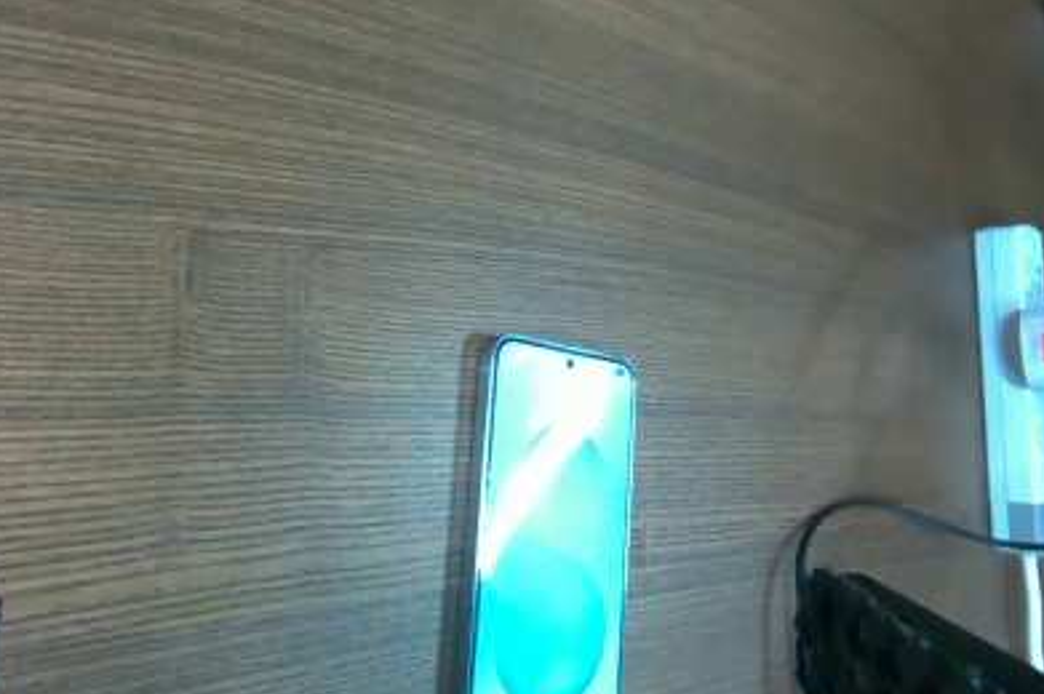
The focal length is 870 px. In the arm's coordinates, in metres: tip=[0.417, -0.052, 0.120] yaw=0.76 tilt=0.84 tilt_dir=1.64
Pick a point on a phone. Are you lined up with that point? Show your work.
Phone: pixel (556, 404)
Where the gripper would land if lowered straight down: (70, 515)
Error right in the image ≈ 0.155 m
Error up in the image ≈ 0.031 m
Image right, in the arm's axes = (cos(yaw), sin(yaw)) = (cos(0.76), sin(0.76)) = (0.725, 0.689)
Image up, in the arm's axes = (-sin(yaw), cos(yaw)) = (-0.689, 0.725)
Move = error right · image right + error up · image up = 0.155 · (0.725, 0.689) + 0.031 · (-0.689, 0.725) = (0.091, 0.129) m
New position = tip + move = (0.417, -0.052) + (0.091, 0.129) = (0.508, 0.077) m
Length of the move = √(0.091² + 0.129²) = 0.158 m
Lined up (within 0.02 m)? 0.158 ≥ 0.02, so no
